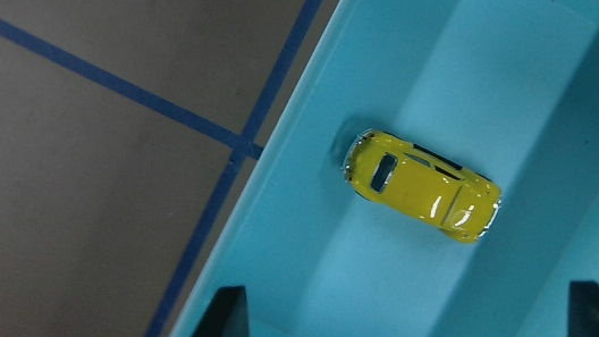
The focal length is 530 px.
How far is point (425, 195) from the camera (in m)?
0.338
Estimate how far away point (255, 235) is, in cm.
37.2
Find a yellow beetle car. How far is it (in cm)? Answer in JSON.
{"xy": [389, 170], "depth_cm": 33.7}
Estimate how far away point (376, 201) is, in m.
0.347
